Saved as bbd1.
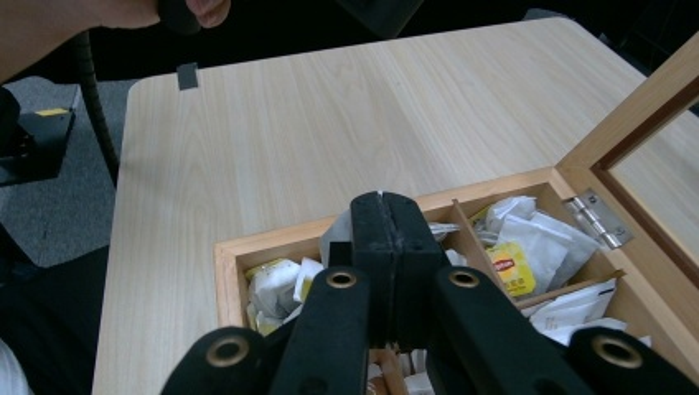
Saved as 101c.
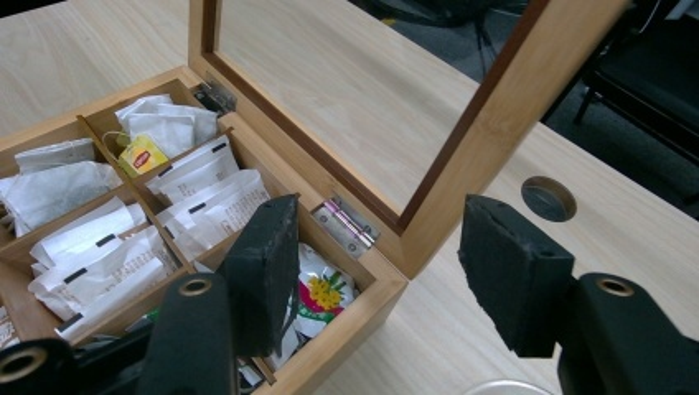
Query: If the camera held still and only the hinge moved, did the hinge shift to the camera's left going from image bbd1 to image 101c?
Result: Yes
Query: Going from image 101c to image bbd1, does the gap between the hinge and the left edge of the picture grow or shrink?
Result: Grow
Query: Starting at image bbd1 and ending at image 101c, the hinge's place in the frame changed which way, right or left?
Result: Left
